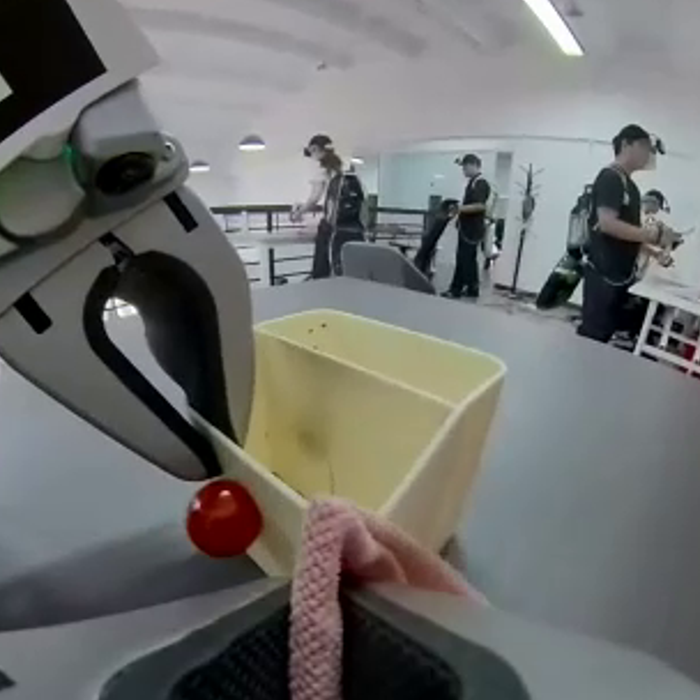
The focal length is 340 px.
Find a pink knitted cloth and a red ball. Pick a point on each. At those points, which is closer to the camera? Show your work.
Pink knitted cloth: pixel (321, 673), depth ≈ 7.6 cm
Red ball: pixel (224, 516), depth ≈ 11.9 cm
Comparison: 7.6 < 11.9
Closer to the camera: pink knitted cloth
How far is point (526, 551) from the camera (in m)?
0.18
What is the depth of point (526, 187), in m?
3.83
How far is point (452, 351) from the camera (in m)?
0.18
